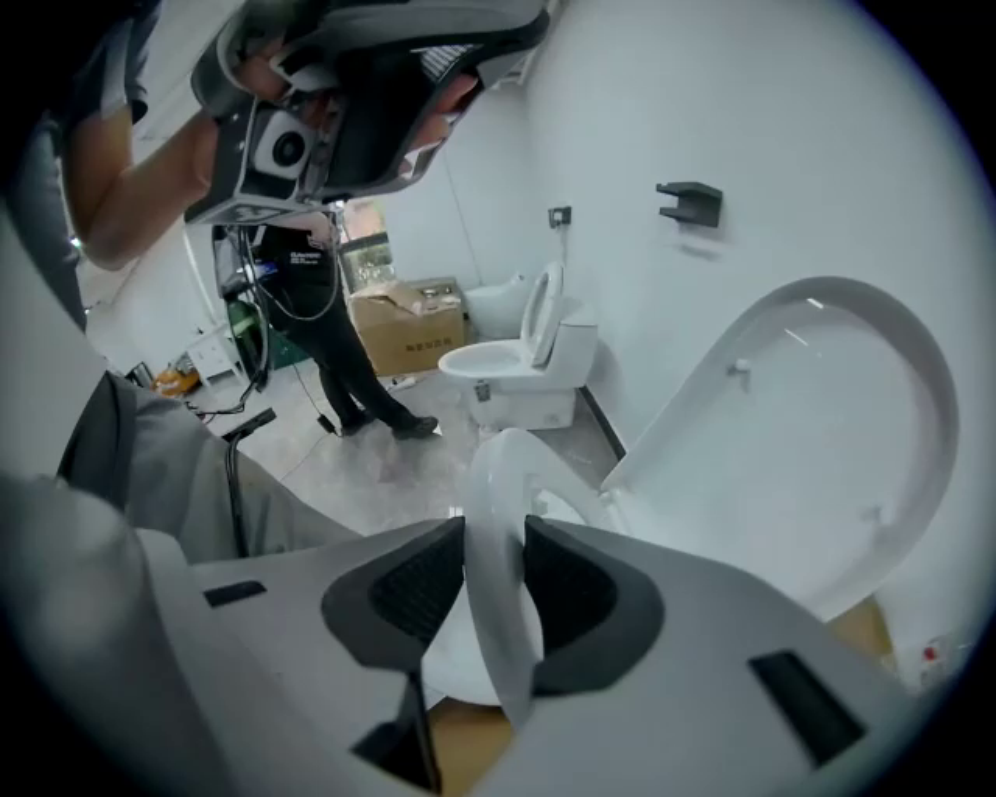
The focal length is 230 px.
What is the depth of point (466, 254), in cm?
217.2
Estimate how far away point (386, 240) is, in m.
2.20
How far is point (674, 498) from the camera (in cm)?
34.1
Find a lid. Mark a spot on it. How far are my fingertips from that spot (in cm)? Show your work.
Where the fingertips would meet: pixel (481, 512), depth ≈ 10.7 cm
Lid: pixel (540, 319), depth ≈ 96.1 cm
Ahead = object depth − fingertip depth = 96.1 − 10.7 = 85.4 cm
Right of the fingertips ≈ 19.6 cm
Down from the fingertips ≈ -40.0 cm
Distance = √(ahead² + right² + down²) = √(85.4² + 19.6² + (-40.0)²) = 96.3 cm
